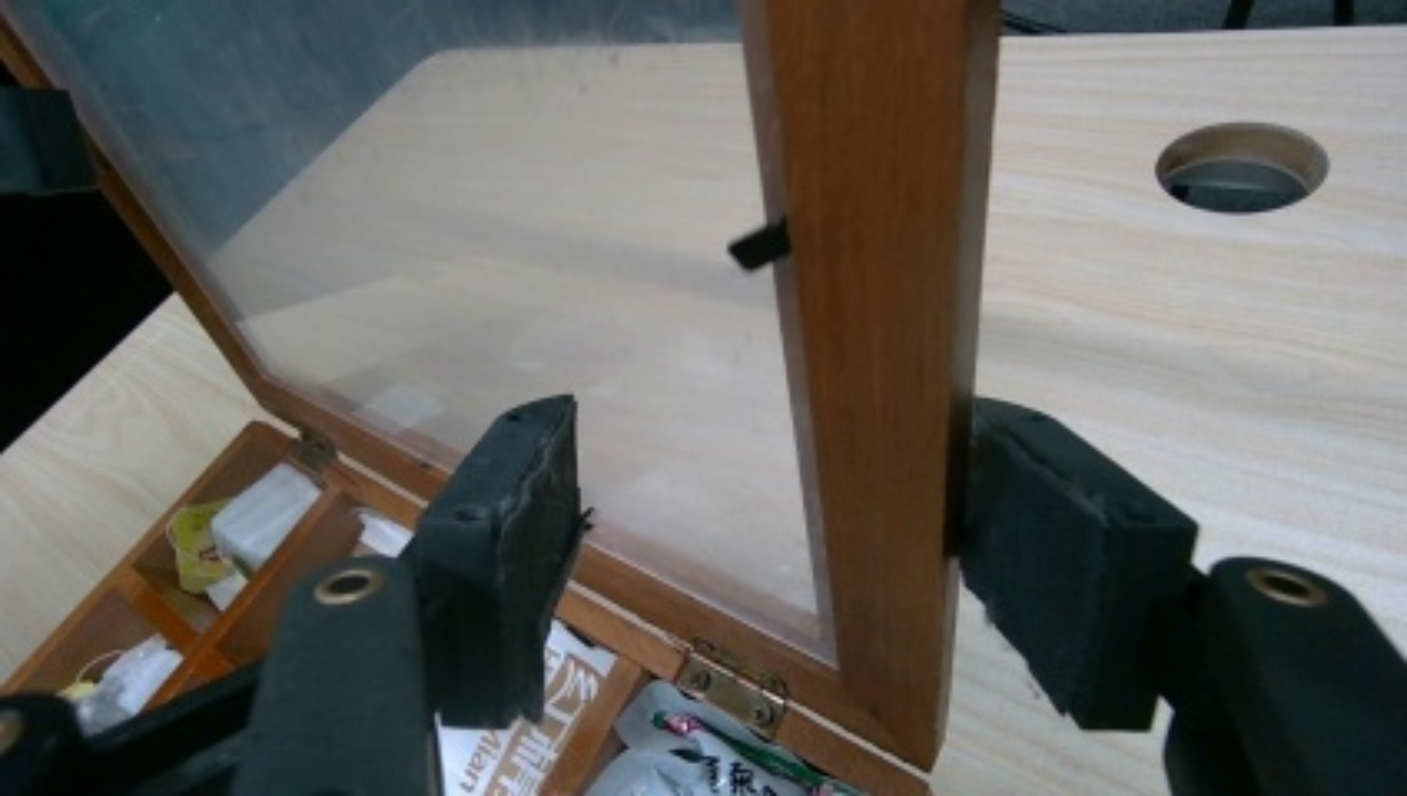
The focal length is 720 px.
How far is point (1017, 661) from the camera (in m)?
0.187
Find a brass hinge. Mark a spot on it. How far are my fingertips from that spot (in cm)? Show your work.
Where the fingertips would meet: at (759, 439), depth ≈ 11.2 cm
Brass hinge: at (741, 688), depth ≈ 15.4 cm
Ahead = object depth − fingertip depth = 15.4 − 11.2 = 4.2 cm
Right of the fingertips ≈ 0.0 cm
Down from the fingertips ≈ 5.6 cm
Straight-line distance = √(ahead² + right² + down²) = √(4.2² + 0.0² + 5.6²) = 7.0 cm
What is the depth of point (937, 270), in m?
0.060
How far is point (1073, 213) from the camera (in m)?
0.268
